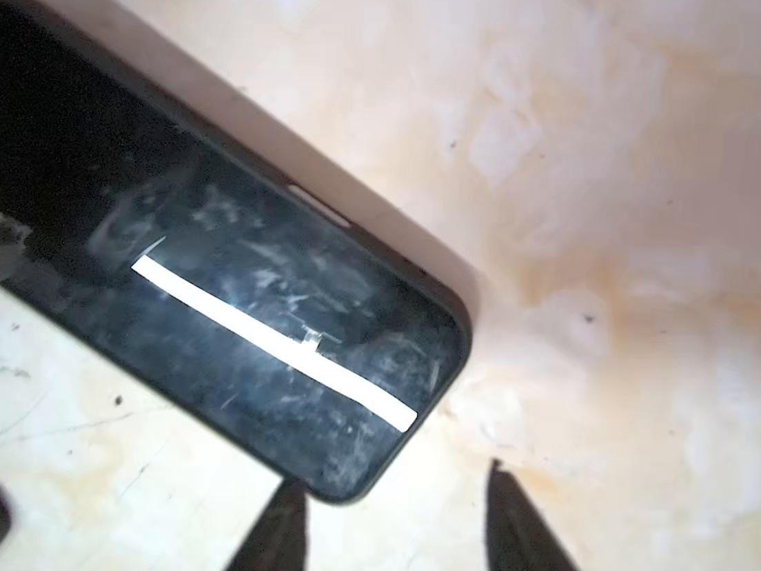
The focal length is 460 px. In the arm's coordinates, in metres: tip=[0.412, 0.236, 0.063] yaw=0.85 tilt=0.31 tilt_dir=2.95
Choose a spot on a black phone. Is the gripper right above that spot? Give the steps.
Black phone: at (255, 305)
Going straight down, the gripper lands at: (410, 418)
Gap right in the image ≈ -0.042 m
Gap up in the image ≈ 0.030 m
Image right, in the arm's axes = (cos(yaw), sin(yaw)) = (cos(0.85), sin(0.85)) = (0.660, 0.751)
Image up, in the arm's axes = (-sin(yaw), cos(yaw)) = (-0.751, 0.660)
Move = gap right × image right + gap up × image up = -0.042 × (0.660, 0.751) + 0.030 × (-0.751, 0.660) = (-0.050, -0.012) m
Goal = tip + move = (0.412, 0.236) + (-0.050, -0.012) = (0.362, 0.224) m
Length of the move = √((-0.050)² + (-0.012)²) = 0.051 m
Lined up (within 0.02 m)? 0.051 ≥ 0.02, so no
